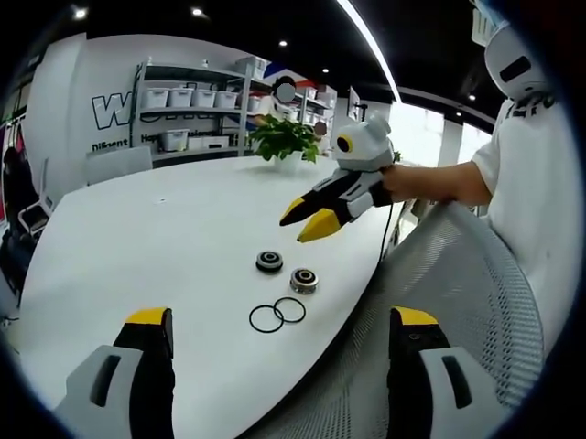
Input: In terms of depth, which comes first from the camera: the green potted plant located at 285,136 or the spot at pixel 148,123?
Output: green potted plant located at 285,136
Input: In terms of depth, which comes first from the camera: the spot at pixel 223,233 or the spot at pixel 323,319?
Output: spot at pixel 323,319
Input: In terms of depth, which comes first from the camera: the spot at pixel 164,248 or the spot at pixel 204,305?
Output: spot at pixel 204,305
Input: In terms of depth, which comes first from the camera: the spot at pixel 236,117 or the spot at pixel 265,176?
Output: spot at pixel 265,176
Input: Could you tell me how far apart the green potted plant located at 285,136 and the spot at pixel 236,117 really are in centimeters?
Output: 237.1
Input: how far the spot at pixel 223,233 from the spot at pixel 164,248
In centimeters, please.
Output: 13.0
